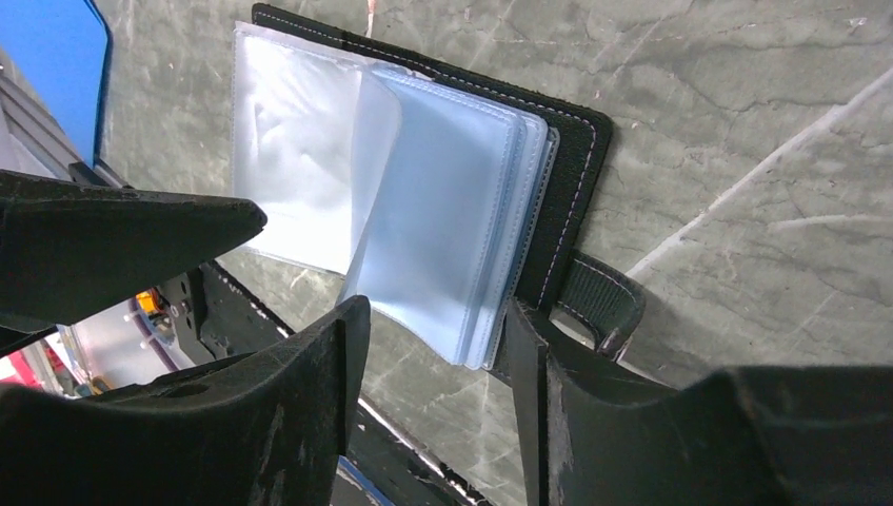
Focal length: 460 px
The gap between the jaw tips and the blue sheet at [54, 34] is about 0.371 m.
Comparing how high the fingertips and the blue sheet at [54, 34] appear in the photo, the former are lower.
